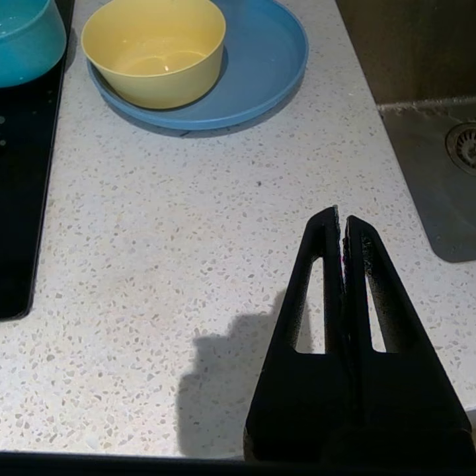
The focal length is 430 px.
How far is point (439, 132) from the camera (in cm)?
66.2
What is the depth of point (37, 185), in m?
0.325
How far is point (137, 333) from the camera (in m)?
0.275
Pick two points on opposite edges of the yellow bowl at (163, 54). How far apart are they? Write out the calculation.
Physical size: about 11.2 cm
Edges: (85, 54), (221, 54)
Size in pixels = 221 - 85 = 136 px
